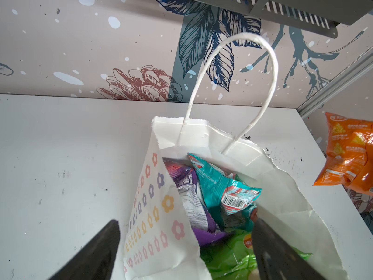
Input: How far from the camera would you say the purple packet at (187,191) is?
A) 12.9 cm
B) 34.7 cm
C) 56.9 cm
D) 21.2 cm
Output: D
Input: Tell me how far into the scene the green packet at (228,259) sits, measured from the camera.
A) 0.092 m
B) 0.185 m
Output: B
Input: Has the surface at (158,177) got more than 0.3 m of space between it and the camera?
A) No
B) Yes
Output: A
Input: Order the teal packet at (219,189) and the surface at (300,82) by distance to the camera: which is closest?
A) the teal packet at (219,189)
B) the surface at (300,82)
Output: A
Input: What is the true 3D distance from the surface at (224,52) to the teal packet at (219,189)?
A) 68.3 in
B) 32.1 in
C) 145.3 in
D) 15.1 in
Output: D
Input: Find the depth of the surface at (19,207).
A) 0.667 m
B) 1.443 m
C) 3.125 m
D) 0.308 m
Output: D
